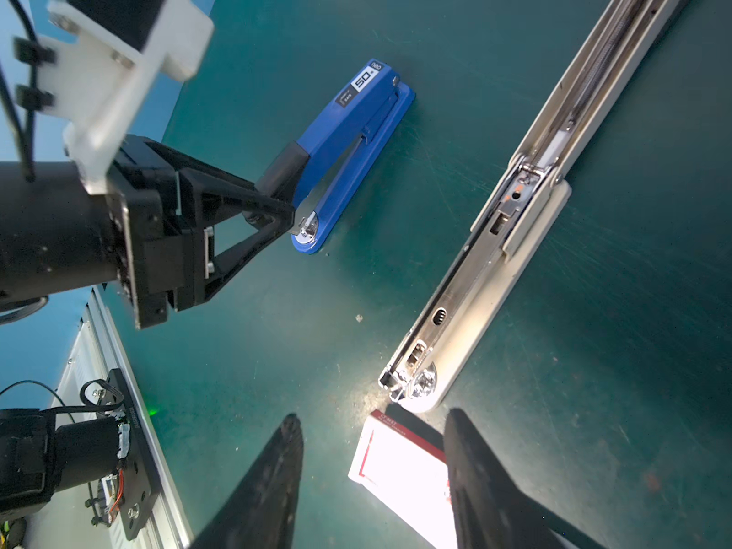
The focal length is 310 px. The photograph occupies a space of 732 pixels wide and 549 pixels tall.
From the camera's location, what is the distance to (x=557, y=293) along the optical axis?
6.43 inches

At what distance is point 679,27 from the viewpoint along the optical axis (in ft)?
0.472

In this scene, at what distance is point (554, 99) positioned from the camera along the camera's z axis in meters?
0.151

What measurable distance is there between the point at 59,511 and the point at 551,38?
800 millimetres

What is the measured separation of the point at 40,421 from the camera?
0.344 meters

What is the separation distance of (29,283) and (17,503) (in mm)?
320

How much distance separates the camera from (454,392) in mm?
188

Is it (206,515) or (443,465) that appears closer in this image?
(443,465)

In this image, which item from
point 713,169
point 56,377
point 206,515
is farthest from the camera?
point 56,377

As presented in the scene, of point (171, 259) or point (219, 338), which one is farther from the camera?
point (219, 338)

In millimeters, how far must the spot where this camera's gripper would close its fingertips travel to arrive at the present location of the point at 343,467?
150

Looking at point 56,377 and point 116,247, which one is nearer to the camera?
point 116,247

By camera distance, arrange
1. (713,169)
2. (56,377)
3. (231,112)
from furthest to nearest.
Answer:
(56,377), (231,112), (713,169)

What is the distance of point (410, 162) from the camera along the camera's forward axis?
22.3cm

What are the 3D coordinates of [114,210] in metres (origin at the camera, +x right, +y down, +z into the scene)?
(-0.106, -0.025, 0.128)

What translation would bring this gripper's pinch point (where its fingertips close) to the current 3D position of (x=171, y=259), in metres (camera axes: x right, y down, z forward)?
(-0.088, -0.051, 0.042)

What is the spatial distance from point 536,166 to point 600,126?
45 millimetres

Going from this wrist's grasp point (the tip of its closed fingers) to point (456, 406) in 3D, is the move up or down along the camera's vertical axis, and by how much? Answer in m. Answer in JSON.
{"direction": "down", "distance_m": 0.028}

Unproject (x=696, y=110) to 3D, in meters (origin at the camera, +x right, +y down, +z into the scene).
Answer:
(0.154, -0.072, 0.138)

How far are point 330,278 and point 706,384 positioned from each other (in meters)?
0.214

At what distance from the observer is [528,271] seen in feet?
0.565

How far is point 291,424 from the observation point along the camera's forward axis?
0.089m

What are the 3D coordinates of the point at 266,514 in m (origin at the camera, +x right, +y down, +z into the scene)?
(-0.021, 0.047, 0.069)

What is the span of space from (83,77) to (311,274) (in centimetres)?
17.8

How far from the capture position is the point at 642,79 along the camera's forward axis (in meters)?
0.151

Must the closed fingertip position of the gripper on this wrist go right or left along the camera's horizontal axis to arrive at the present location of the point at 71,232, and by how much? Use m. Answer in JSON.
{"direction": "left", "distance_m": 0.117}

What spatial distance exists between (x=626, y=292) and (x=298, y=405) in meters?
0.227
